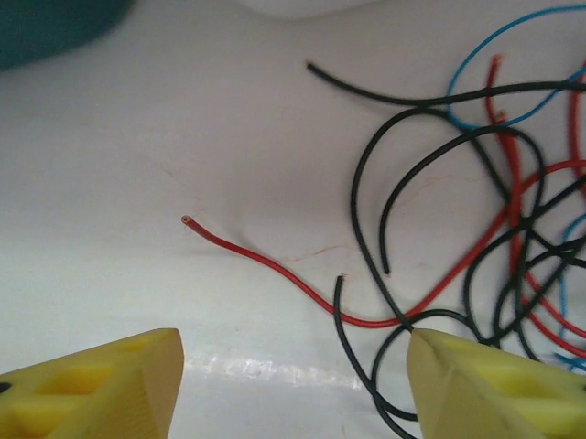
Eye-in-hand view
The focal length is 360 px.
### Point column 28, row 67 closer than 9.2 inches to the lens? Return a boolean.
true

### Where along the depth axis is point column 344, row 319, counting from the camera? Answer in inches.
6.7 inches

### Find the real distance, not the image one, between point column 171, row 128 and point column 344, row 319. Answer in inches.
4.7 inches

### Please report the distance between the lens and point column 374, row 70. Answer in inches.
6.3 inches

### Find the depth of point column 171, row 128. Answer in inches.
6.4 inches

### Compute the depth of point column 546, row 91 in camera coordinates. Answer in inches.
6.3 inches

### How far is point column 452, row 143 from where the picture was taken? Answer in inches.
6.1 inches

